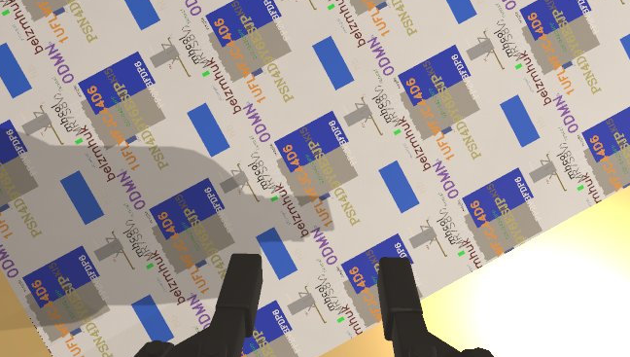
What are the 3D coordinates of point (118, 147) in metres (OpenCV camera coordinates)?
(-0.084, -0.013, 0.193)

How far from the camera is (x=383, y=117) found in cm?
19.4

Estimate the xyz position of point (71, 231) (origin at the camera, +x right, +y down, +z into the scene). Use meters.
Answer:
(-0.104, 0.022, 0.194)

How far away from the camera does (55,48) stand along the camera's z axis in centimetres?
19.0

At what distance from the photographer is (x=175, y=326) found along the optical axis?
19.7cm

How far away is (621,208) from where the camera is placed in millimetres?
197

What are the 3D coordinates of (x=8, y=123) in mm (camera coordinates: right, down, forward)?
(-129, -23, 192)

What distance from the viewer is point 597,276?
0.199 metres

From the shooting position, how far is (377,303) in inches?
7.78

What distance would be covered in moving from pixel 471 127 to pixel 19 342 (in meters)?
0.216

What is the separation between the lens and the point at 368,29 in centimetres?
19.2

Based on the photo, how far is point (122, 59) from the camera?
19.1 centimetres

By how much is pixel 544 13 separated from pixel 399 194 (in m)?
0.102

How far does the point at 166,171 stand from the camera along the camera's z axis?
0.193m
